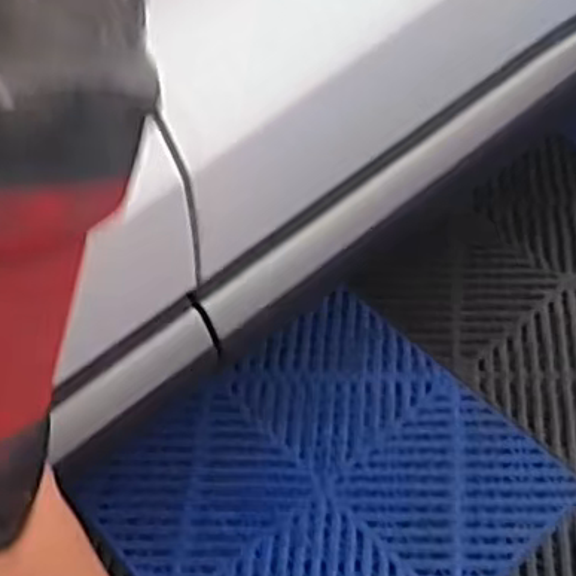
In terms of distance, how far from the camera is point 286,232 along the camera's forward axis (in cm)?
61.7

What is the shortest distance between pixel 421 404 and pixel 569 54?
1.345ft

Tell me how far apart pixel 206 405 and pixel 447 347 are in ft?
0.924

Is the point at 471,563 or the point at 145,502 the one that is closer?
the point at 471,563

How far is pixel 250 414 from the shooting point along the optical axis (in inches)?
39.17

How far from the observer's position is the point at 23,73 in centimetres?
23.7

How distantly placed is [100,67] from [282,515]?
0.723 meters

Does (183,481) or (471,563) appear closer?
(471,563)

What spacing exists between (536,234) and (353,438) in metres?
0.365

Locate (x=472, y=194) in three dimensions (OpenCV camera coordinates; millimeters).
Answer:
(238, -119, 1137)

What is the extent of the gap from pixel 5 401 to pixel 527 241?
0.887 meters

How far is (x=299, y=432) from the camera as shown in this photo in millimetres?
974

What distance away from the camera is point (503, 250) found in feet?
3.621

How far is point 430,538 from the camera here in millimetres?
872

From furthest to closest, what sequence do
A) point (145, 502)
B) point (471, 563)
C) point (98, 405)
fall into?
point (145, 502)
point (471, 563)
point (98, 405)

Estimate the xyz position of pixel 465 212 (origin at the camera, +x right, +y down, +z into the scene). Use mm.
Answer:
(227, -96, 1132)

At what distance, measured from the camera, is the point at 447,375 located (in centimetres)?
99.6

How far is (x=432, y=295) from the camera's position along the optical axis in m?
1.094

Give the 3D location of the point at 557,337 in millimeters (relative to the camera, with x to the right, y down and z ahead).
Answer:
(314, 57, 1010)

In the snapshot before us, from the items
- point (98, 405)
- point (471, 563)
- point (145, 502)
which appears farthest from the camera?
point (145, 502)

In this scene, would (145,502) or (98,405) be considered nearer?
(98,405)

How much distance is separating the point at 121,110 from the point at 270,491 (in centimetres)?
72.3

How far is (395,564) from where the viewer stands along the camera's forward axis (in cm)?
86.2
